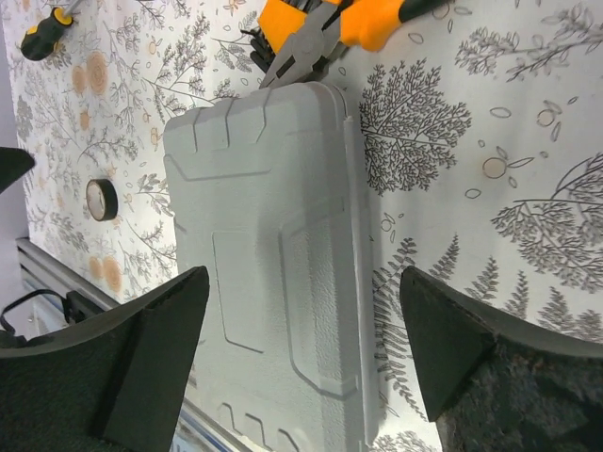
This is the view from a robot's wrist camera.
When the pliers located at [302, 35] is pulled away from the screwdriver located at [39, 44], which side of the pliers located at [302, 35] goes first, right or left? right
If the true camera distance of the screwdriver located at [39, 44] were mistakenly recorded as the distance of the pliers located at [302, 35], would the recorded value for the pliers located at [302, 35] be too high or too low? too high
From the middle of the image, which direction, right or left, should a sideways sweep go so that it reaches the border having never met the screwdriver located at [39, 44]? right
